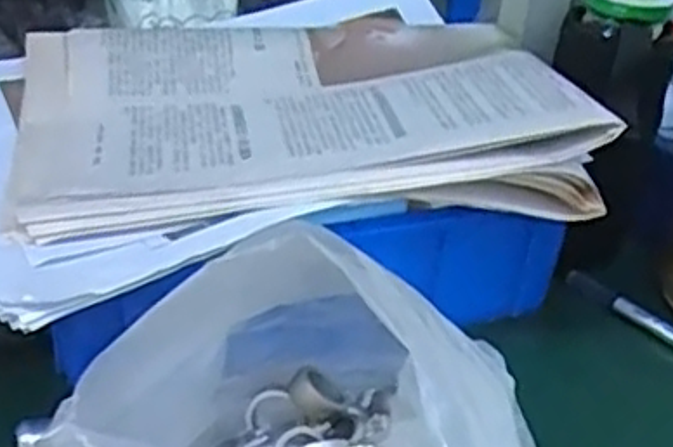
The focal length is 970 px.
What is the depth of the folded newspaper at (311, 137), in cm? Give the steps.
Opposite edges: (8, 178), (623, 122)
True span: about 32.7 cm
Apparent span = sqrt((623 - 8)^2 + (178 - 122)^2) = 618 px
Depth = focal length * true span / apparent span = 970 * 32.7 / 618 = 51.3 cm
